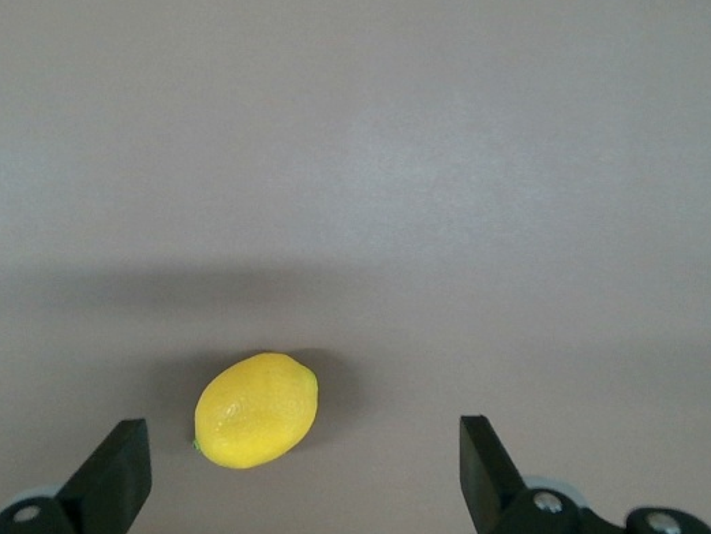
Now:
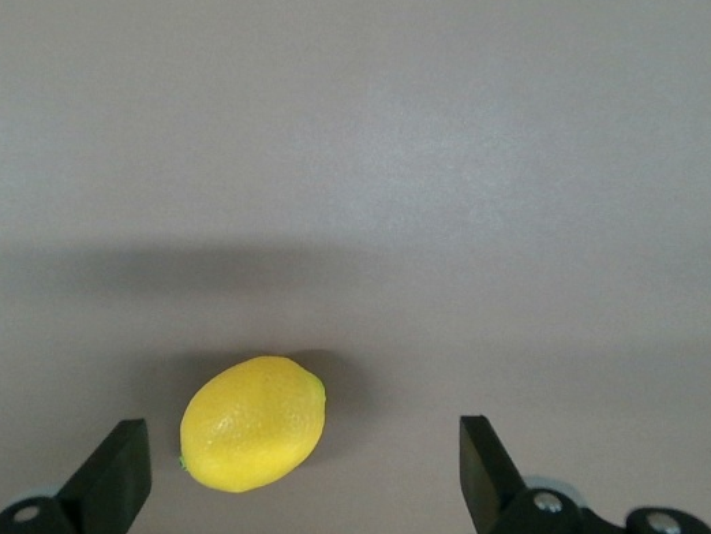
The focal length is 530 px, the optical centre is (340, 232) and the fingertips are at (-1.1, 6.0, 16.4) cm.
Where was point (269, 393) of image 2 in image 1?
[270, 383]
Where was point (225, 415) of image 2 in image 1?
[233, 401]
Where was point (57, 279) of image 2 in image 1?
[65, 294]
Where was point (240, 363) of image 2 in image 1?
[245, 359]
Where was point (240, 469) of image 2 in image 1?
[246, 446]
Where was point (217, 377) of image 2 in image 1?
[226, 371]
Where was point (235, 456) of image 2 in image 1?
[242, 436]
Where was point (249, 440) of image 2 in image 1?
[253, 421]
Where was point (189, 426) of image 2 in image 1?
[202, 411]
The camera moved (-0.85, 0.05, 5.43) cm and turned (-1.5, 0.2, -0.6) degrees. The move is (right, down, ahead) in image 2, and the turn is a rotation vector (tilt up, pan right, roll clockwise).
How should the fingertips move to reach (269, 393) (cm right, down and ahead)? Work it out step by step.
Same point in image 1: (270, 383)
Lens distortion: small
Corrected for the turn = (270, 383) rotated by (1.5, -0.2, 0.6) degrees = (267, 367)
Disparity in y = 367 - 393 = -26 px
Pixels from centre = 367 - 232 = 135 px
Depth = (focal length · move down - pixels from centre · move ahead) / disparity = (530 · 0.05 - 135 · 5.43) / (-26) = (26.5 - 733.05) / (-26) = -706.55 / (-26) = 27.2 cm
Right of the camera = (x - centre x) · depth / focal length = (269 - 340) · 27.2 / 530 = -3.6 cm
Down from the camera = (y - centre y) · depth / focal length = (393 - 232) · 27.2 / 530 = 8.3 cm
From the fingertips = (right, down, depth) - fingertips = (-3.6, 8.3, 27.2) - (-1.1, 6.0, 16.4) = (-2.5, 2.3, 10.8) cm
Would closing now pinch that exact spot? no
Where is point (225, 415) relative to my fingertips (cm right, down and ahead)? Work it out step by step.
Same point in image 1: (233, 401)
Lens distortion: small
Corrected for the turn = (233, 401) rotated by (1.5, -0.2, 0.6) degrees = (230, 385)
Disparity in y = 385 - 415 = -30 px
Pixels from centre = 385 - 232 = 153 px
Depth = (focal length · move down - pixels from centre · move ahead) / disparity = (530 · 0.05 - 153 · 5.43) / (-30) = (26.5 - 830.79) / (-30) = -804.29 / (-30) = 26.8 cm
Right of the camera = (x - centre x) · depth / focal length = (225 - 340) · 26.8 / 530 = -5.8 cm
Down from the camera = (y - centre y) · depth / focal length = (415 - 232) · 26.8 / 530 = 9.3 cm
From the fingertips = (right, down, depth) - fingertips = (-5.8, 9.3, 26.8) - (-1.1, 6.0, 16.4) = (-4.7, 3.3, 10.4) cm
Would closing now pinch that exact spot? no
